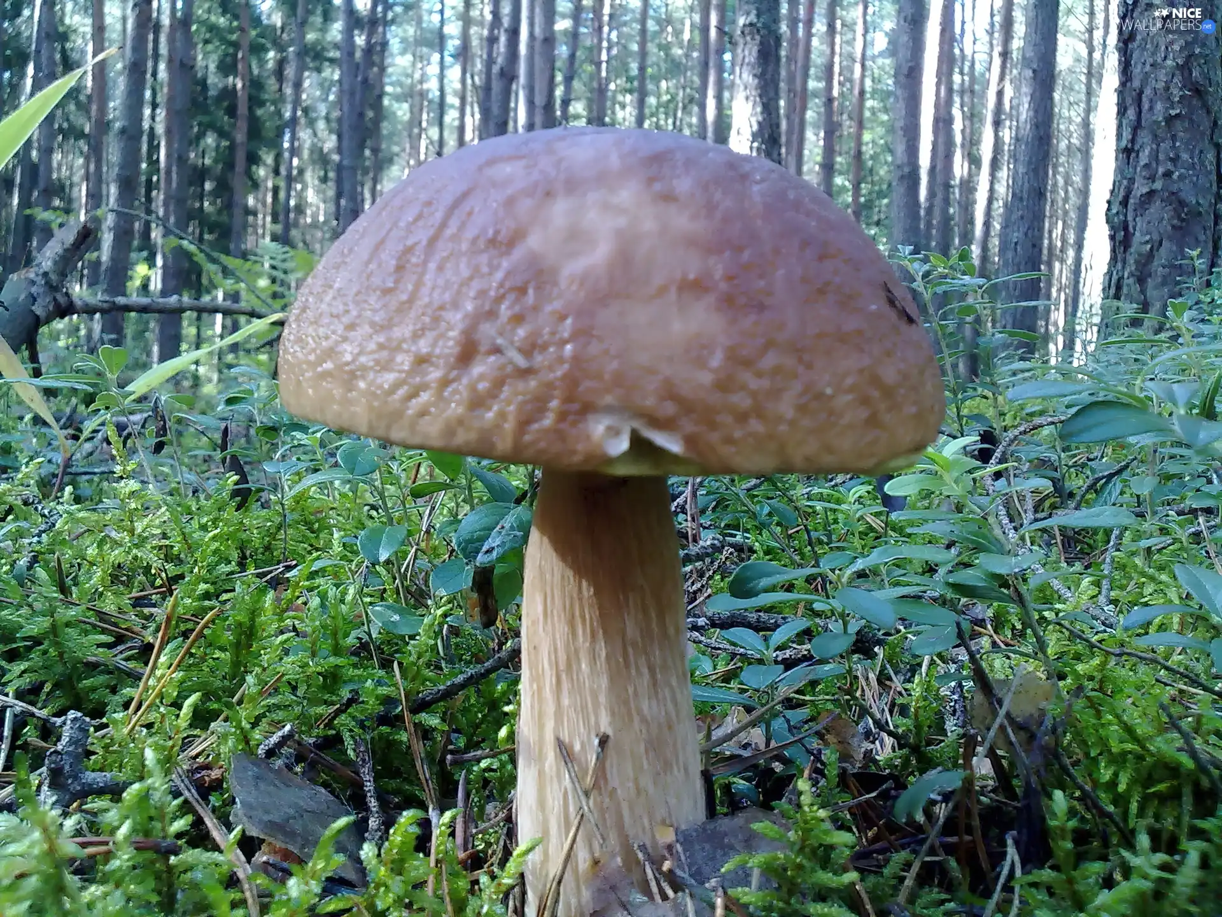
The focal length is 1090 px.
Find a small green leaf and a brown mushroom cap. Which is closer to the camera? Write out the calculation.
Small green leaf: pixel (1112, 423), depth ≈ 20.6 cm
Brown mushroom cap: pixel (612, 314), depth ≈ 17.2 cm
Comparison: 17.2 < 20.6
Closer to the camera: brown mushroom cap
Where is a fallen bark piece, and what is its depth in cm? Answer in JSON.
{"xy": [291, 812], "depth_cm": 23.3}
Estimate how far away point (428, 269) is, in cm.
18.4
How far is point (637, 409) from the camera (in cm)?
17.0
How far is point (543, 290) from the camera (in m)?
0.17
